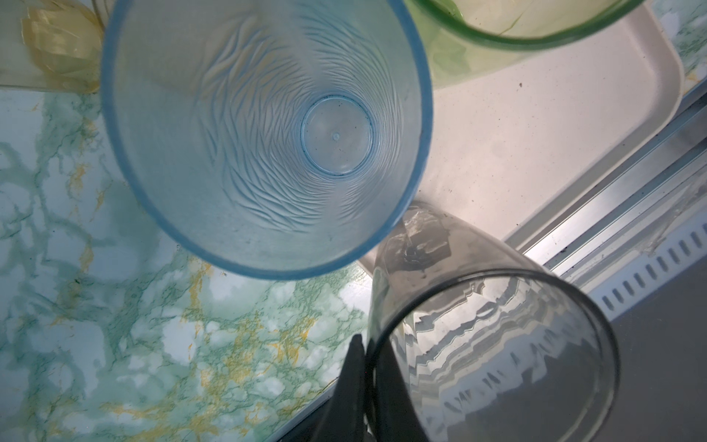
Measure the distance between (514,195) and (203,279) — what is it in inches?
11.23

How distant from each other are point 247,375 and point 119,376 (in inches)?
5.11

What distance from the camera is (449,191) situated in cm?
20.8

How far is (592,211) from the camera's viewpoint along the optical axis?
0.706 feet

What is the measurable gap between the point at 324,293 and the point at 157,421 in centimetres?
23.3

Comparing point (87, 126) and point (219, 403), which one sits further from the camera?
point (219, 403)

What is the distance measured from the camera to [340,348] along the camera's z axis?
246mm

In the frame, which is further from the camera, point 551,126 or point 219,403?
point 219,403

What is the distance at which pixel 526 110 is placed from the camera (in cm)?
19.4

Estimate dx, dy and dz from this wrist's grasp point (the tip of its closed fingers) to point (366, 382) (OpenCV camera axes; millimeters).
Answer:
(0, 0, -18)

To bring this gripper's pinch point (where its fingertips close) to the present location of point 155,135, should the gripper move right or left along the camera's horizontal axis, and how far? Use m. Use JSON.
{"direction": "left", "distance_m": 0.060}

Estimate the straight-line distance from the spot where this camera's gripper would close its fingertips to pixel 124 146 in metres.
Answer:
0.095

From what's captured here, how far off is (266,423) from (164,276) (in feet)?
0.591

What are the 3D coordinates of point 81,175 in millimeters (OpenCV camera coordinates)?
(-242, -23, 208)

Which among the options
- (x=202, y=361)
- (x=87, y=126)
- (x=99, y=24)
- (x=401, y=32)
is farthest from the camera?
(x=202, y=361)

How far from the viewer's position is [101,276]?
0.228 metres

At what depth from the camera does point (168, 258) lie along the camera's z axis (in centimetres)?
22.4

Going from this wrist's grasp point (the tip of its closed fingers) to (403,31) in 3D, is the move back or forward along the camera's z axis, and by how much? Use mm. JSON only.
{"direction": "back", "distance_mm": 35}

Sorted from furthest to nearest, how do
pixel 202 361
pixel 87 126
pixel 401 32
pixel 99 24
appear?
1. pixel 202 361
2. pixel 87 126
3. pixel 99 24
4. pixel 401 32

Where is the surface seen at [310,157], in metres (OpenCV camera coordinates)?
(-0.046, -0.036, 0.198)

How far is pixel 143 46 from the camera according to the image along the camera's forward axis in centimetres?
6.2

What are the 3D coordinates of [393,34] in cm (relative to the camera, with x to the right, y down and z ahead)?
(0.6, -4.2, 6.5)

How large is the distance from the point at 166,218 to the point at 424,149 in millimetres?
72

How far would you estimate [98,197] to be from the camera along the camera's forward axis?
0.212 metres

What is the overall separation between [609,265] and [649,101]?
0.432 feet

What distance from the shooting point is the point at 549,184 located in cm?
20.7

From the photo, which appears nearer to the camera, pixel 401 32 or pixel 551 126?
pixel 401 32
